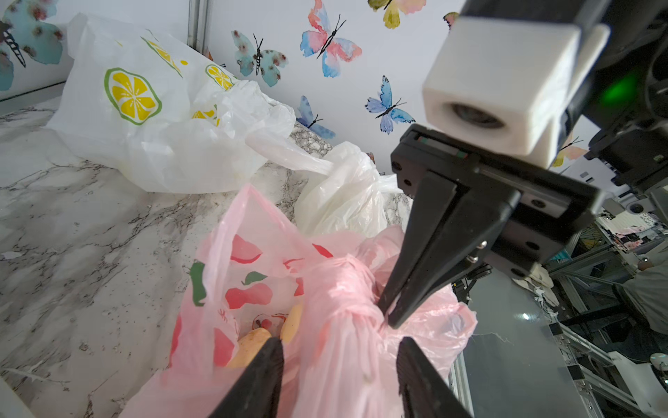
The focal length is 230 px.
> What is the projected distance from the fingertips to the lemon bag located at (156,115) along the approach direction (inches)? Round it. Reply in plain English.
11 inches from the fingertips.
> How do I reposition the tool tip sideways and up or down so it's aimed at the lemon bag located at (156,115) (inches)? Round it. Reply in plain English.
Jog 9 inches to the left and 2 inches up.
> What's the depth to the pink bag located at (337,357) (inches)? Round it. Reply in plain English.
Around 4 inches.
